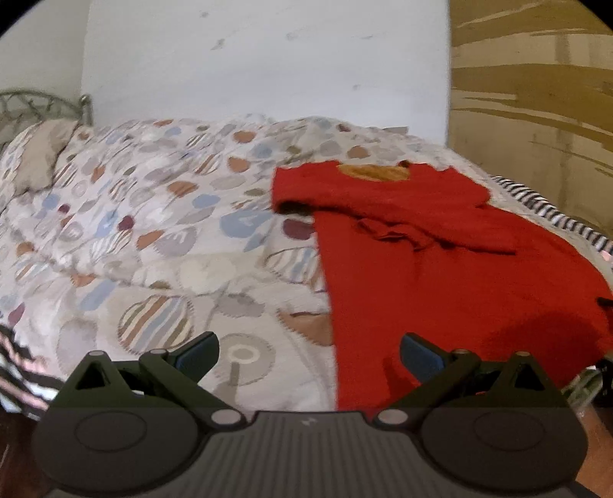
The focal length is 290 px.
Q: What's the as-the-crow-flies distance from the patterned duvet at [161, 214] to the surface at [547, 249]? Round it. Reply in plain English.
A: Close to 24 inches.
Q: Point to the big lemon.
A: I can't find the big lemon in this picture.
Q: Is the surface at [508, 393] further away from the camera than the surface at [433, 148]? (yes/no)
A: no
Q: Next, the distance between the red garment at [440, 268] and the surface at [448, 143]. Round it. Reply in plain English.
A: Around 65 inches, point to point.
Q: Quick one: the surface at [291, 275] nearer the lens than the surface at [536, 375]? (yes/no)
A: no
